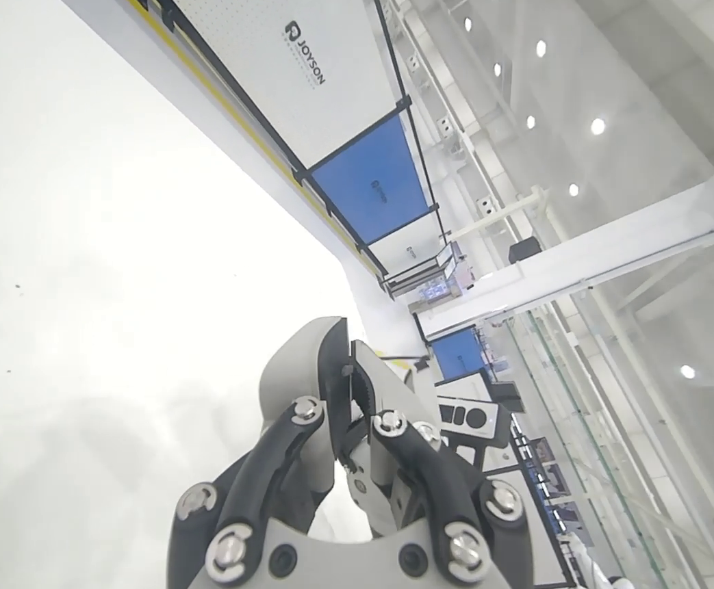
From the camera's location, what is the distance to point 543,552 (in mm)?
862

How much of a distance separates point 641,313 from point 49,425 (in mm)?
5611

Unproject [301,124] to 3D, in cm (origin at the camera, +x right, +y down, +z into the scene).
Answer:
(-37.1, -111.0, 222.7)

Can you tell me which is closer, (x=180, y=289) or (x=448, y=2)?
(x=180, y=289)

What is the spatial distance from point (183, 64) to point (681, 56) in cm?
403.9

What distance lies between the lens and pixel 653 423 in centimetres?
399.0

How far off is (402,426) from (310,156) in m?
2.61

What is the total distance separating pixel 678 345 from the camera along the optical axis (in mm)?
3649

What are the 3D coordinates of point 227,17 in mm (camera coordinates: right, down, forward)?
(-640, -1348, 1696)

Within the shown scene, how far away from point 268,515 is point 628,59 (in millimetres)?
4991

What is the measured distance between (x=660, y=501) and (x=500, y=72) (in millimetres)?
6417

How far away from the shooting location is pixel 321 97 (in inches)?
83.13

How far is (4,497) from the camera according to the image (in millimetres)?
117

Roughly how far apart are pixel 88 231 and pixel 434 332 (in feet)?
13.63

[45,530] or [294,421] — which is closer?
[294,421]

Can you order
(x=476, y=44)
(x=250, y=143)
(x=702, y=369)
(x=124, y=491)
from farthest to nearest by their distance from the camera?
(x=476, y=44) > (x=702, y=369) > (x=250, y=143) > (x=124, y=491)

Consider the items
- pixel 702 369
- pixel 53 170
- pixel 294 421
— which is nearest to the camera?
pixel 294 421

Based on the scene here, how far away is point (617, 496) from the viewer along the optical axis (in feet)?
13.03

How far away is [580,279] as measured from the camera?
343.6cm

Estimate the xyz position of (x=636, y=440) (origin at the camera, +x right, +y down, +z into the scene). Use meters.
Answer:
(3.902, 2.025, 4.077)

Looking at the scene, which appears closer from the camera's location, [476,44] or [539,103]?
[539,103]

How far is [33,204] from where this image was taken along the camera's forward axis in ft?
0.64

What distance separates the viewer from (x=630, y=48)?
3386mm
